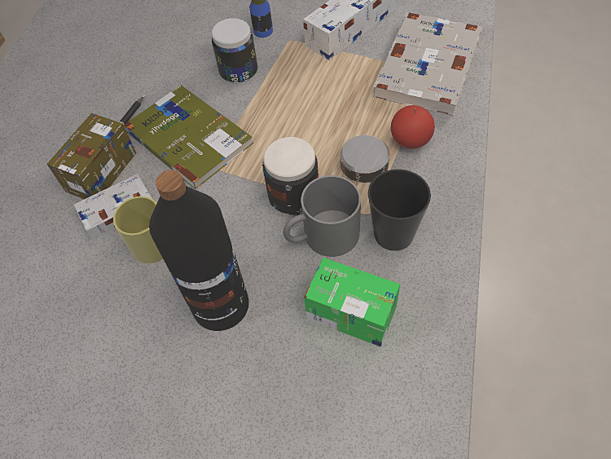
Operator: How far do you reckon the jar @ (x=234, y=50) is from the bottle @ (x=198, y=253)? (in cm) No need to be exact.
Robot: 54
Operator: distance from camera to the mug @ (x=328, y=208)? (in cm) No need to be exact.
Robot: 97
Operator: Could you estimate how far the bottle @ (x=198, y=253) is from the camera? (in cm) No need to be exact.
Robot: 68
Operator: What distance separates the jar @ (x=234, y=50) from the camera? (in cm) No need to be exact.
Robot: 109
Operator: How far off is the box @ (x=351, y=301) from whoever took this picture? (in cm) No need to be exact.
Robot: 80
